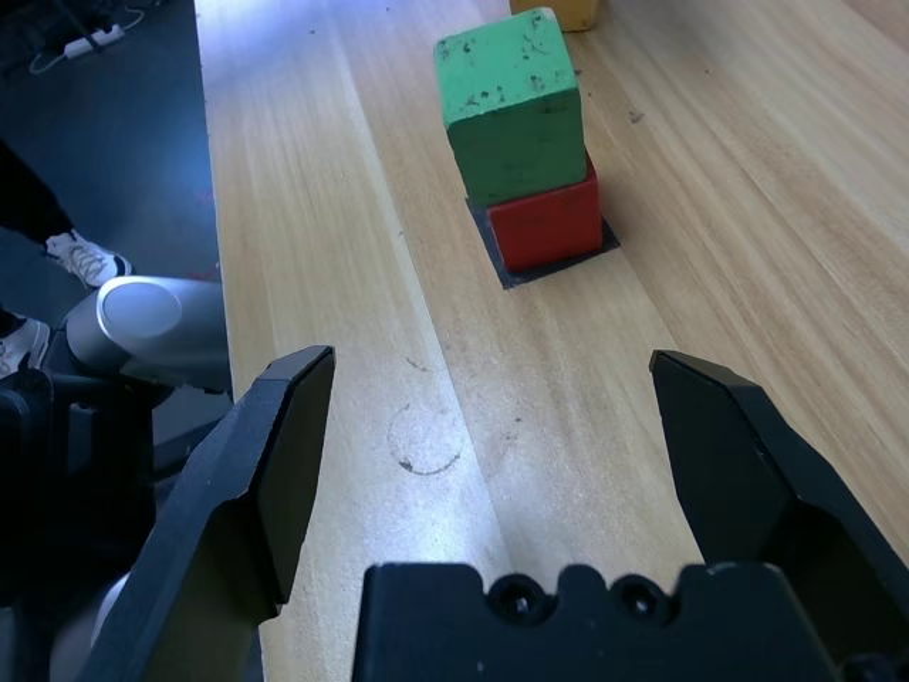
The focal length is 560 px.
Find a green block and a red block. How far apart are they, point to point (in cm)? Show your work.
Green block: at (506, 74), depth ≈ 16.2 cm
Red block: at (544, 228), depth ≈ 20.1 cm
Offset in the image plane ≈ 4.1 cm
Depth offset = 20.1 − 16.2 = 3.9 cm
Straight-line distance = √(offset in the image plane² + depth offset²) = √(4.1² + 3.9²) = 5.7 cm
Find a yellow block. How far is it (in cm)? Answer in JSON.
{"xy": [575, 20], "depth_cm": 27.5}
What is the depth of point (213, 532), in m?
0.077
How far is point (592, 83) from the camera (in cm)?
26.3
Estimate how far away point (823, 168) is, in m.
0.206
